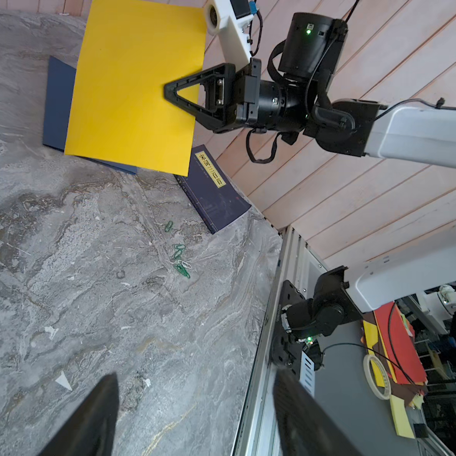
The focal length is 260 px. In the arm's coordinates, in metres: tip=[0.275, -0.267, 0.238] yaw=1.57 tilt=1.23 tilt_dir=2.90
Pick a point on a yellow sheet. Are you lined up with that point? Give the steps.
Yellow sheet: pixel (131, 91)
Going straight down, the gripper lands at: (60, 428)
Offset right in the image ≈ -0.047 m (as if seen from straight overhead; perspective puts the point's pixel right of the landing spot)
Offset up in the image ≈ 0.293 m
Image right, in the arm's axes = (cos(yaw), sin(yaw)) = (cos(1.57), sin(1.57)) = (0.001, 1.000)
Image up, in the arm's axes = (-sin(yaw), cos(yaw)) = (-1.000, 0.001)
Move = offset right × image right + offset up × image up = -0.047 × (0.001, 1.000) + 0.293 × (-1.000, 0.001) = (-0.293, -0.047) m
New position = tip + move = (0.275, -0.267) + (-0.293, -0.047) = (-0.018, -0.314) m
Distance to move = √((-0.293)² + (-0.047)²) = 0.297 m
Lined up (within 0.02 m)? 0.297 ≥ 0.02, so no
